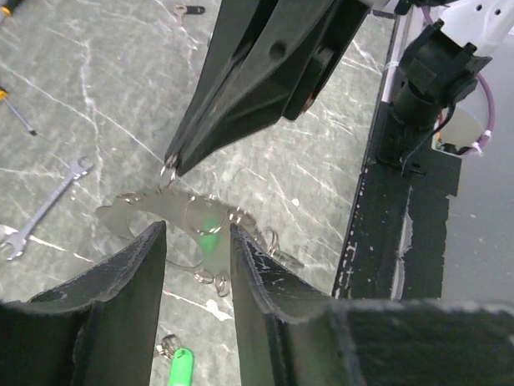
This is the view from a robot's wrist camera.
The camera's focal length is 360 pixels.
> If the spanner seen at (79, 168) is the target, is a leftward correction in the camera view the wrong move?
no
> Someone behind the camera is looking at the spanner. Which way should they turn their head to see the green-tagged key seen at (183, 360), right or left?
right
